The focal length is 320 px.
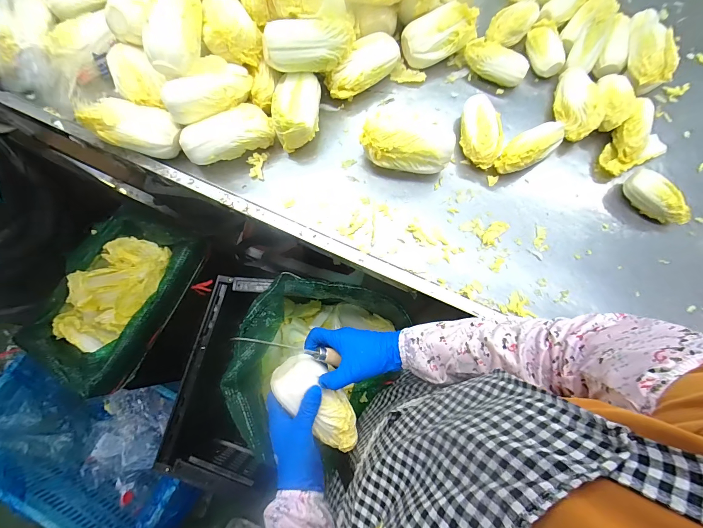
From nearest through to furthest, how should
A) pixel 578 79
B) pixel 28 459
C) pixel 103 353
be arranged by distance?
pixel 578 79 → pixel 103 353 → pixel 28 459

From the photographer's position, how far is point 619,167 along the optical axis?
538mm

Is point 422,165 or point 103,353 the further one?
point 103,353

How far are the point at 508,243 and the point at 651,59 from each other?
369mm

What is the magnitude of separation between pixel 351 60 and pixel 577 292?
52.9 centimetres

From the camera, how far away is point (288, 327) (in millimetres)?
812

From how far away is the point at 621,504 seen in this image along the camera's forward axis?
0.150m

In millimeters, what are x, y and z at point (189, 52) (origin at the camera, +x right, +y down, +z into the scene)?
(-237, -309, 468)

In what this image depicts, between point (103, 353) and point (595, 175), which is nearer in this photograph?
point (595, 175)

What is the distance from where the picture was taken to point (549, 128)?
50.5cm

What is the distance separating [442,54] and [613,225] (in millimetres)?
417

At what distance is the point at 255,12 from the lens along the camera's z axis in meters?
0.504

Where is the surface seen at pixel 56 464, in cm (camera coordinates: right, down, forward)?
(-96.4, 65.5, 104.4)

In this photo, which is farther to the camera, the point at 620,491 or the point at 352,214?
the point at 352,214

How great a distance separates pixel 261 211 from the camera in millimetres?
504

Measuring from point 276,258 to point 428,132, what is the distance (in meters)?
0.495

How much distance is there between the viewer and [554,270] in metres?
0.512

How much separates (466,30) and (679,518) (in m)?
0.671

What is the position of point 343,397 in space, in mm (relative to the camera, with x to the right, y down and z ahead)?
(-10, 181, 435)

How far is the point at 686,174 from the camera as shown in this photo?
55.9 cm

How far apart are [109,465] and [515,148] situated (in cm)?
141.8

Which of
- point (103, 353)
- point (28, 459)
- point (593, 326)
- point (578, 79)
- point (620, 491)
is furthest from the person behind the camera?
point (28, 459)

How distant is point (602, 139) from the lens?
55.4cm
